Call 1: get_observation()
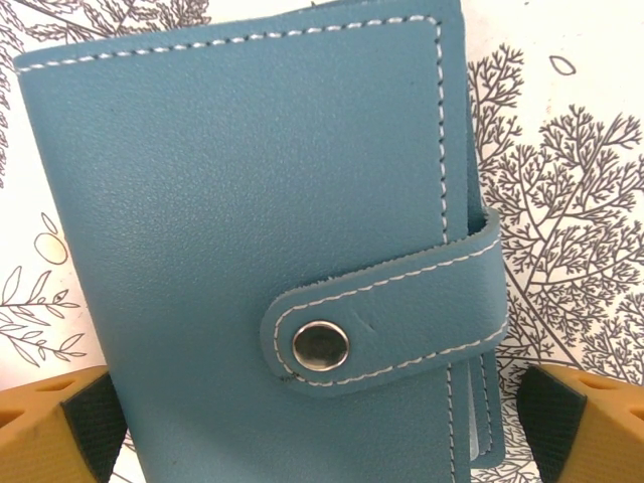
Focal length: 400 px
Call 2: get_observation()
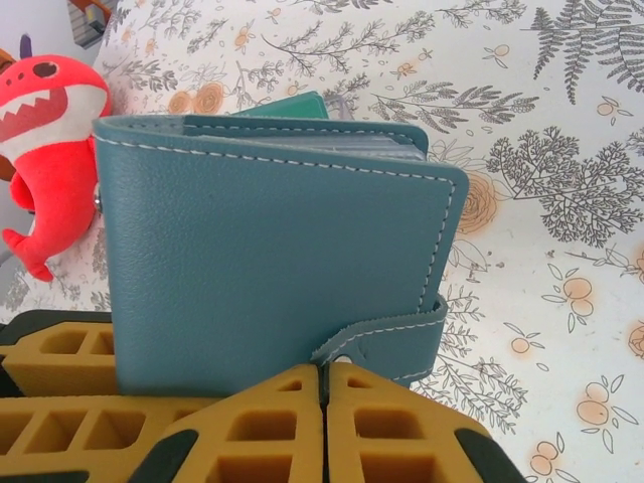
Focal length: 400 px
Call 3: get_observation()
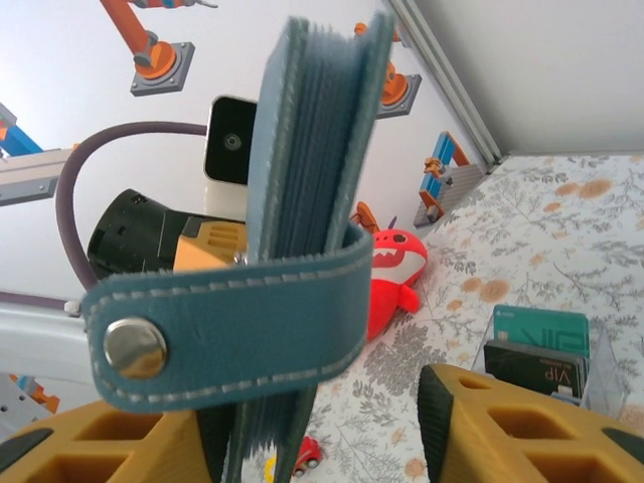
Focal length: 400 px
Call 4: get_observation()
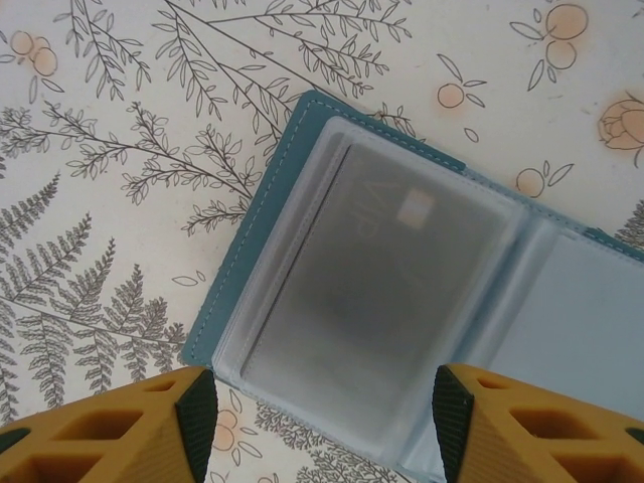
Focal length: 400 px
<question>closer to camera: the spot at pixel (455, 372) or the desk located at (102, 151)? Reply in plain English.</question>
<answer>Of the spot at pixel (455, 372) and the desk located at (102, 151), the shallower in depth is the spot at pixel (455, 372).</answer>
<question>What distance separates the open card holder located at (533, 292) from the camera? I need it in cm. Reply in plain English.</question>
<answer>The open card holder located at (533, 292) lies at roughly 12.4 cm from the camera.</answer>
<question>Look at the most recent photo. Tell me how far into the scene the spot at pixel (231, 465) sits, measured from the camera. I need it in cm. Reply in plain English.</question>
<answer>The picture puts the spot at pixel (231, 465) at a depth of 14.8 cm.</answer>
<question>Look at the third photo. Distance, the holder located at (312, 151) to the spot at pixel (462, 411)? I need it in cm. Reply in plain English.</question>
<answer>The real-world distance between the holder located at (312, 151) and the spot at pixel (462, 411) is approximately 5.3 cm.</answer>
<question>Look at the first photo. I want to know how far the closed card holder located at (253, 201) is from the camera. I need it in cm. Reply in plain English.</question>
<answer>The closed card holder located at (253, 201) lies at roughly 6.5 cm from the camera.</answer>
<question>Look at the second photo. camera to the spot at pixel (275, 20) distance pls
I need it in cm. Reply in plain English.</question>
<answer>The distance between the lens and the spot at pixel (275, 20) is 36.0 cm.</answer>
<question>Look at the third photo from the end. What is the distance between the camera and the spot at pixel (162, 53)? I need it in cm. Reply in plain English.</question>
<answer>The spot at pixel (162, 53) is at a depth of 43.2 cm.</answer>
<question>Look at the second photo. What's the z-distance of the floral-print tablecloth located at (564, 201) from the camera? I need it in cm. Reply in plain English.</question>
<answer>The range from the camera to the floral-print tablecloth located at (564, 201) is 22.0 cm.</answer>
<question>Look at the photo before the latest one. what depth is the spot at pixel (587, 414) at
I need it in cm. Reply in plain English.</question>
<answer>The depth at the spot at pixel (587, 414) is 6.8 cm.</answer>
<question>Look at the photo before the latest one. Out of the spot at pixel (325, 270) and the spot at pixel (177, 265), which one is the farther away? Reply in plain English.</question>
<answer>Of the two, the spot at pixel (325, 270) and the spot at pixel (177, 265), the farther is the spot at pixel (177, 265).</answer>
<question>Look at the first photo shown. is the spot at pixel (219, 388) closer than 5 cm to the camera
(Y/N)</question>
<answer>N</answer>
